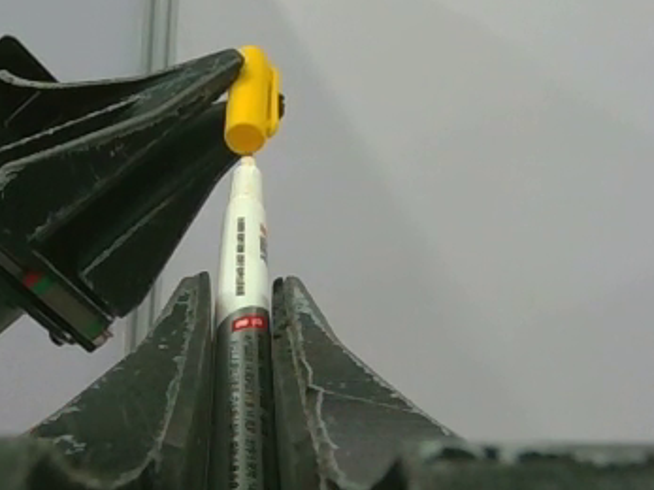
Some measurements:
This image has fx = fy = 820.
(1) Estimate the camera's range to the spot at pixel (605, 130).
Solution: Somewhere near 738 mm.
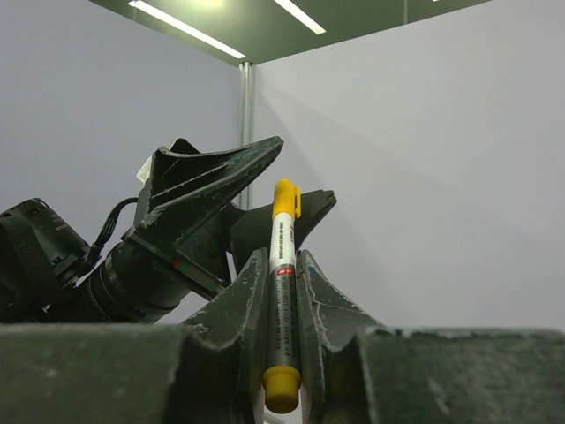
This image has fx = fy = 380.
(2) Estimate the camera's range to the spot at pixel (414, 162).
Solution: Somewhere near 740 mm.
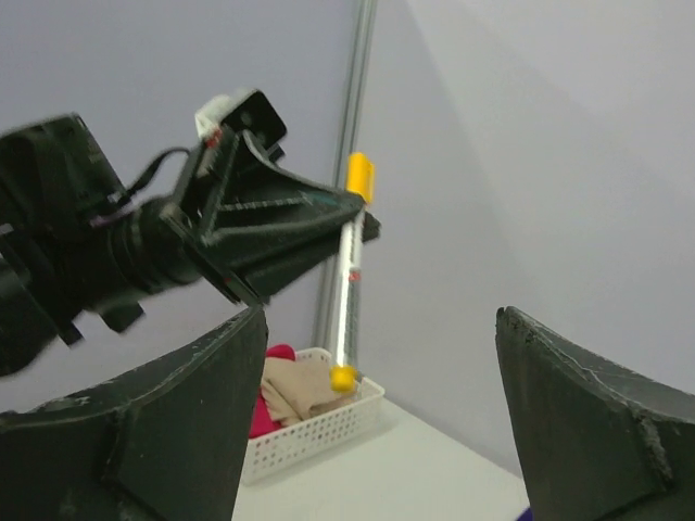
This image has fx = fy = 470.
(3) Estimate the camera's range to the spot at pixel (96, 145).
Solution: Somewhere near 298 mm.
